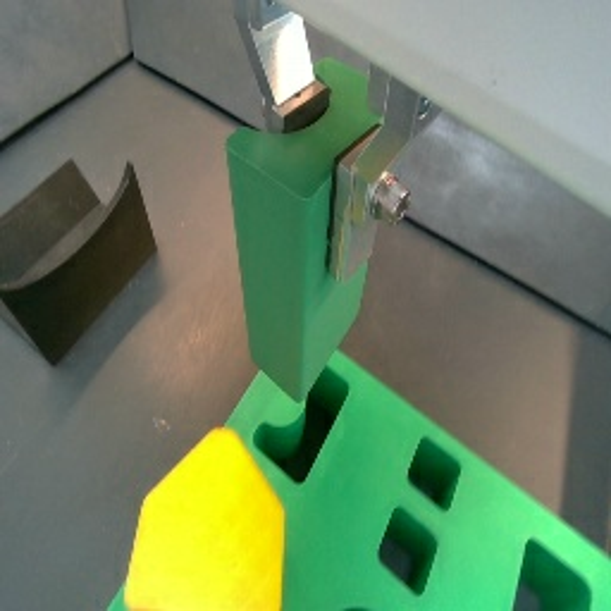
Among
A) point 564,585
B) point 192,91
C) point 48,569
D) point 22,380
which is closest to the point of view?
point 564,585

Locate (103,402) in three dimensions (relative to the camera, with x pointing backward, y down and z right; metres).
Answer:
(-0.292, 0.055, -0.153)

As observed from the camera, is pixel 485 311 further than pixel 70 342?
Yes

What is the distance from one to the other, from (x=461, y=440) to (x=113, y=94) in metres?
0.504

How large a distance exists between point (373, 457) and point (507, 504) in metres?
0.080

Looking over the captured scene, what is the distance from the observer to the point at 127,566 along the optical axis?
24.1 centimetres

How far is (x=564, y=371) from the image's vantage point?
318 millimetres

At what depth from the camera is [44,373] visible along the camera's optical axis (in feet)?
0.987

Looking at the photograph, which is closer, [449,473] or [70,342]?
[449,473]

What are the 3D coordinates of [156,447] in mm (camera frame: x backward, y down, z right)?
(-277, 78, -106)

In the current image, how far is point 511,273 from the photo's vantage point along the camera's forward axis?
357 millimetres

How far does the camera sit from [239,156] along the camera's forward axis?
12.1 cm

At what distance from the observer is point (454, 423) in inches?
11.57

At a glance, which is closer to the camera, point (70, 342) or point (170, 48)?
point (70, 342)

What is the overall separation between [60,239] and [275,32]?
0.328m

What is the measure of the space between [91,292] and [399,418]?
0.257 m

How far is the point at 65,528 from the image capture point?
0.250 metres

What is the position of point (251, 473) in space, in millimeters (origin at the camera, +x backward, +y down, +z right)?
(-172, 57, -21)

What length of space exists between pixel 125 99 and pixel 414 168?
14.41 inches

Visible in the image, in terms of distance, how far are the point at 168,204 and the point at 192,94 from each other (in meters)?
0.157

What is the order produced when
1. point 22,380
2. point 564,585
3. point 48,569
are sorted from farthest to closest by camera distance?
point 22,380 > point 48,569 > point 564,585

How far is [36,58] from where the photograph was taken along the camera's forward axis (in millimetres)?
446

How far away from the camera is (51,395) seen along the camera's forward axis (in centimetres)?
29.3
